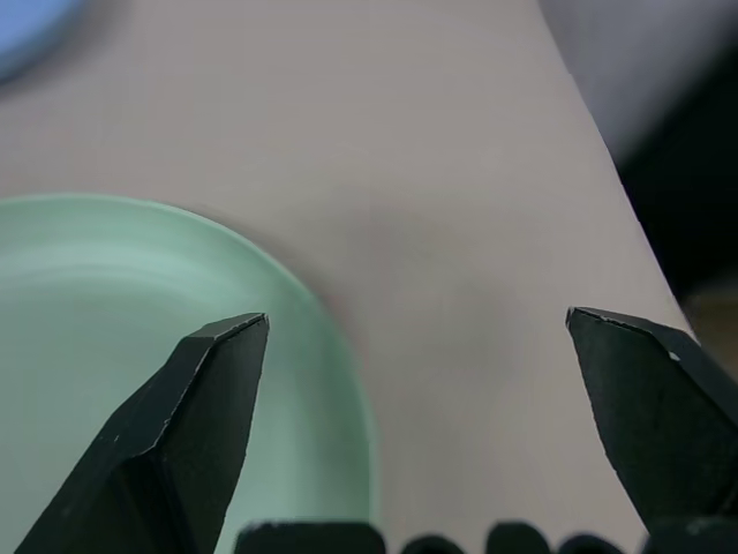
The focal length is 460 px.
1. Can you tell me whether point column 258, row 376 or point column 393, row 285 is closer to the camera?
Point column 258, row 376.
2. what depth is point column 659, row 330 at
Approximately 7.9 cm.
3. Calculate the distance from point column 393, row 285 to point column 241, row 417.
Approximately 9.4 cm.
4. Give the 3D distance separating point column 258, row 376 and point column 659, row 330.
Approximately 8.0 cm.
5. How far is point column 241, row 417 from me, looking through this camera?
Approximately 8.8 cm.
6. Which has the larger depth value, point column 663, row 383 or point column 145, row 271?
Point column 145, row 271.
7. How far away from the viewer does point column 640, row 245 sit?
Approximately 20.7 cm.
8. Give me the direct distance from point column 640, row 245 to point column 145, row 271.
Approximately 21.0 cm.
